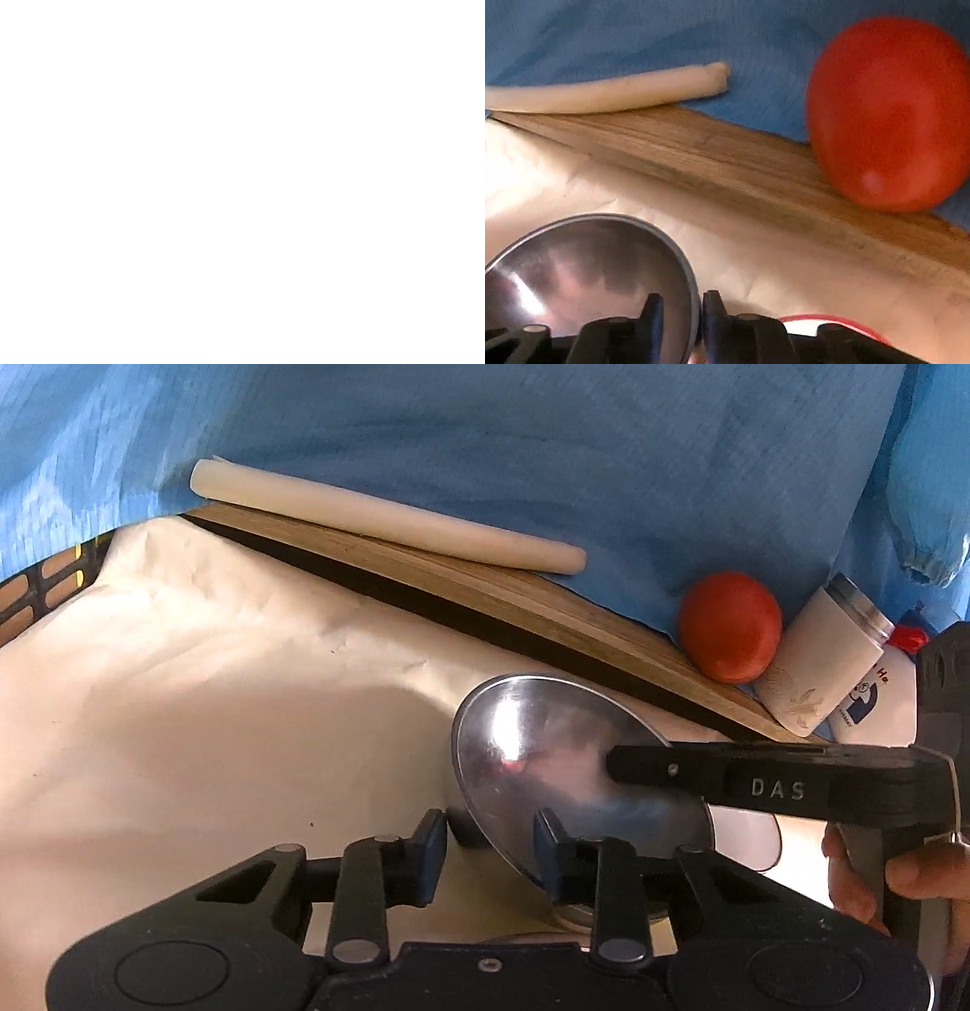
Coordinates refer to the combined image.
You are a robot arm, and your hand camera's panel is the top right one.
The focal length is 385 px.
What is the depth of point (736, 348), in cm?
10.0
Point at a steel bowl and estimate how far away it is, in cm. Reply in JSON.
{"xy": [584, 266], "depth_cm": 17.9}
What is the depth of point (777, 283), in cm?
19.1
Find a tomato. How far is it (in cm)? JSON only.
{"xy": [894, 115], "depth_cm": 10.4}
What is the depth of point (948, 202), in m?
0.120
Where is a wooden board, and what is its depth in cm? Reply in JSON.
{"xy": [727, 165], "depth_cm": 17.6}
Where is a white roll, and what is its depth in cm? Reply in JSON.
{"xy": [599, 94], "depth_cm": 22.8}
